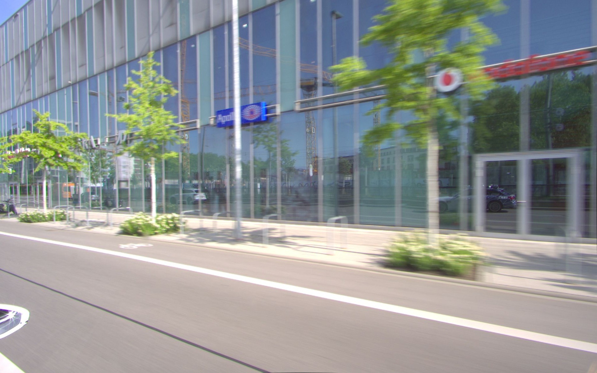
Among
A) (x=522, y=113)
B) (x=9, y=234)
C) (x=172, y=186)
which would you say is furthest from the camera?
(x=172, y=186)

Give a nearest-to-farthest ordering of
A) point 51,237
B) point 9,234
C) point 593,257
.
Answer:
point 593,257
point 51,237
point 9,234

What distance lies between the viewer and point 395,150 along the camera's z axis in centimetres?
1052

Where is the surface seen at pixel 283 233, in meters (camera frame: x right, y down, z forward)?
(-0.53, 1.37, 10.46)

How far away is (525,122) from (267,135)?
13.1 m

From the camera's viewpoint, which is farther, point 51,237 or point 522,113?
point 51,237

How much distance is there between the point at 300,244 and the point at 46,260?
599 cm

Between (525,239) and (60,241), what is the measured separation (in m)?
13.9

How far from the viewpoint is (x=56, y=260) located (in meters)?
6.76

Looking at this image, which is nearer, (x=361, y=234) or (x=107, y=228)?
(x=361, y=234)

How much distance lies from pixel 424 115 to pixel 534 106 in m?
3.82

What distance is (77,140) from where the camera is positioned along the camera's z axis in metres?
18.1

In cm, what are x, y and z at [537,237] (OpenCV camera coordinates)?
(663, 122, 848)

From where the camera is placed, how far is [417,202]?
22667mm

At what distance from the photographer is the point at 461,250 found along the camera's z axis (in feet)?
19.5

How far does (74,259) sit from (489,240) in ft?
35.3

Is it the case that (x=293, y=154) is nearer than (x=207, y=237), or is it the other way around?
(x=207, y=237)

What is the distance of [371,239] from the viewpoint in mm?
9325

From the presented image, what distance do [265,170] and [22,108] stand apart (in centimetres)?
2687

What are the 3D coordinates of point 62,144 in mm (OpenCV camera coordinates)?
(-13351, -2605, 17278)

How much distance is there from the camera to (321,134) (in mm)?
11982

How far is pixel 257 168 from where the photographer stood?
1783 centimetres

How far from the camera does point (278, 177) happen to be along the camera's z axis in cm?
1302
